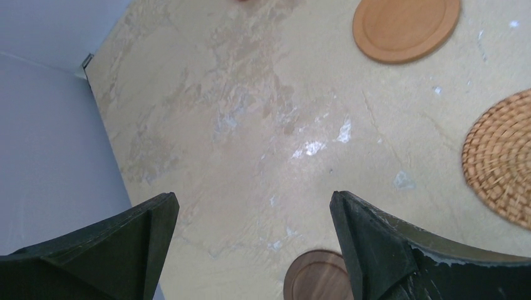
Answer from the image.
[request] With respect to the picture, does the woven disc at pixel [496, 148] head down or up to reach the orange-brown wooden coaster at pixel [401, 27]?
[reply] Up
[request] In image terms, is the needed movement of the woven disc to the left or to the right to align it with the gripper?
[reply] Left
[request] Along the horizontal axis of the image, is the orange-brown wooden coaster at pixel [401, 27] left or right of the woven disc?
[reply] Left
